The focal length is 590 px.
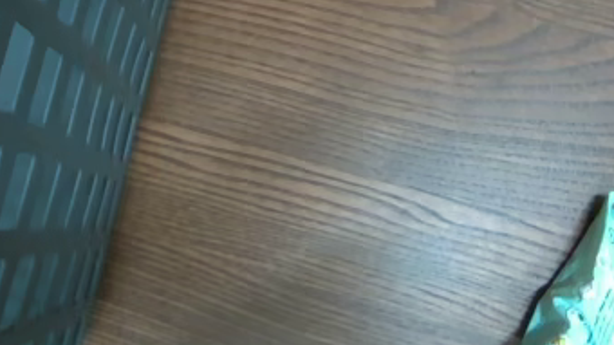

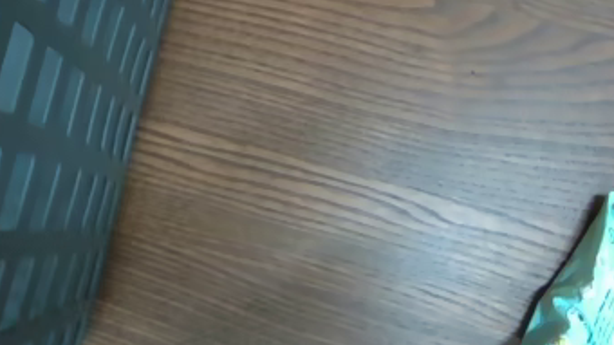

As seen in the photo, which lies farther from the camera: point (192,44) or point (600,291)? point (192,44)
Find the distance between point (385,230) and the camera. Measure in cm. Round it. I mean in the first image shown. roughly 35 cm
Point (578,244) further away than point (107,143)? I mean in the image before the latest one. yes
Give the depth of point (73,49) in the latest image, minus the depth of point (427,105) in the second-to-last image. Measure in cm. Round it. -14 cm
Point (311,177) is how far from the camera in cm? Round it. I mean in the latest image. roughly 35 cm
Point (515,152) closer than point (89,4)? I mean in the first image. no
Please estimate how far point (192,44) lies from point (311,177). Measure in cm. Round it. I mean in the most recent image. roughly 11 cm
